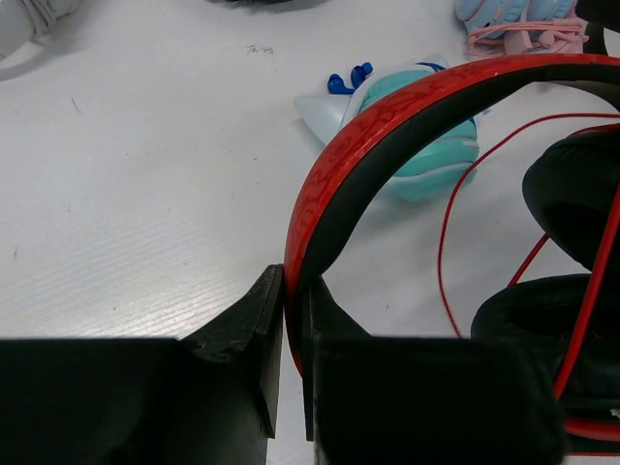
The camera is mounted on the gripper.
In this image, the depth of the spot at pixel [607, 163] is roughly 0.136 m.
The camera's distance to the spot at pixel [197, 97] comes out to 0.348 m.
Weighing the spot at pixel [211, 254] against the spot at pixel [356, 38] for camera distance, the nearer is the spot at pixel [211, 254].
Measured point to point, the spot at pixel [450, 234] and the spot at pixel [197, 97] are 0.272 m apart.
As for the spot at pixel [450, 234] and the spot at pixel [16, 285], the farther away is the spot at pixel [450, 234].
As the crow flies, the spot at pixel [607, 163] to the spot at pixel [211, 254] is 0.269 m.
